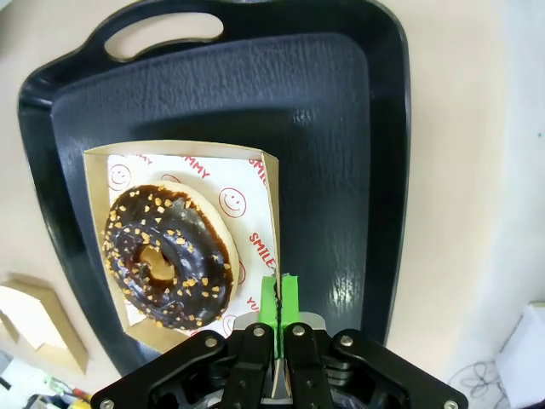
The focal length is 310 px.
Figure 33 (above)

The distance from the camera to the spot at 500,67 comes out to 15 cm.
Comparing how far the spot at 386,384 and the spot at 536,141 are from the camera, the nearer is the spot at 386,384.
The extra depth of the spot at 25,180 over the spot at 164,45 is 6 cm.
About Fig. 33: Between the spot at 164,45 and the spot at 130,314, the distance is 19 cm.
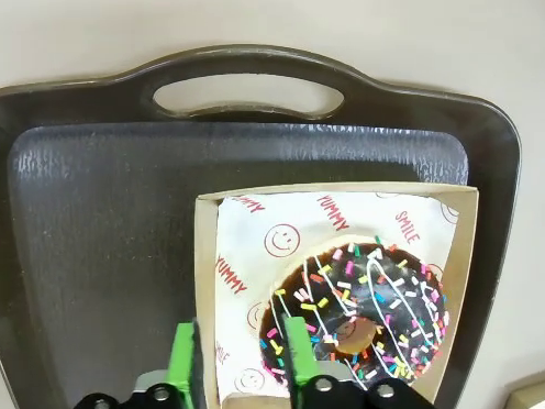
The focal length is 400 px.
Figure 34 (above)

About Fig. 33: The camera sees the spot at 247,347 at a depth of 9 cm.
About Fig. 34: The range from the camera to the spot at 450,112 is 19 cm.
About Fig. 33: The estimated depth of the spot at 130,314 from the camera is 20 cm.
